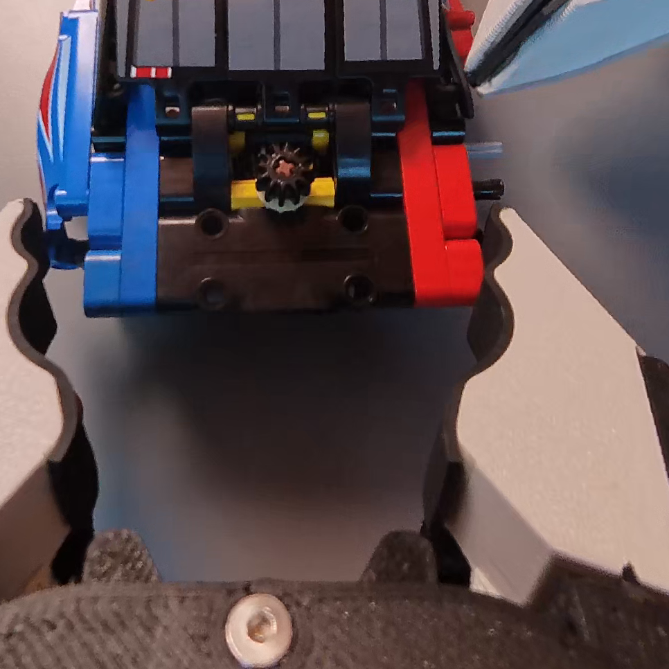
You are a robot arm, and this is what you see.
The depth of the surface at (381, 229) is 0.126 m.
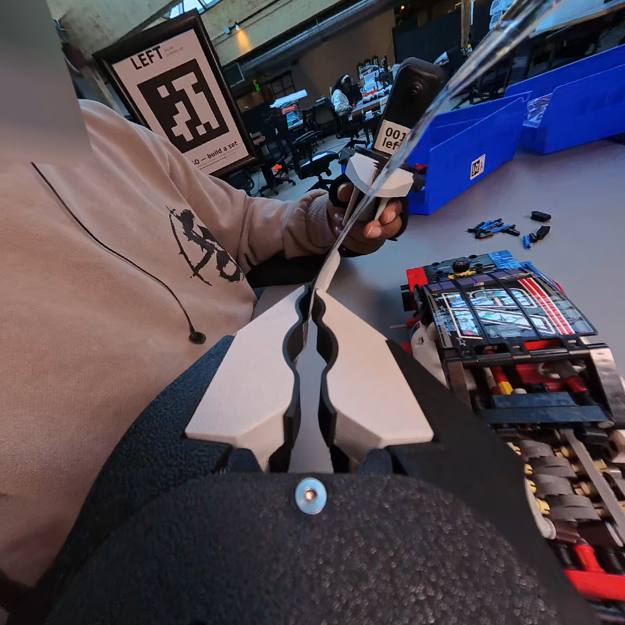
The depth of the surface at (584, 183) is 0.367 m.
